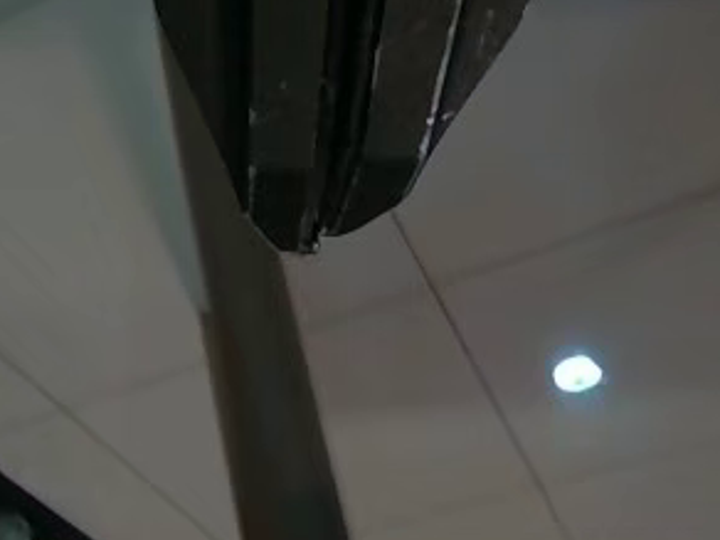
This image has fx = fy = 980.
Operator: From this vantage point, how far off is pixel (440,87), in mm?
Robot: 85 millimetres.
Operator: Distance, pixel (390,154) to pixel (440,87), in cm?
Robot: 0.8 centimetres.
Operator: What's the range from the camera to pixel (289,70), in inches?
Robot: 3.2 inches.
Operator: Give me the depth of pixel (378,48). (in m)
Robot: 0.080 metres.
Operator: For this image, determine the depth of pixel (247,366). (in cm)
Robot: 49.5 centimetres.
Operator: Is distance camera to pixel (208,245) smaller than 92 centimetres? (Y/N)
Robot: Y.
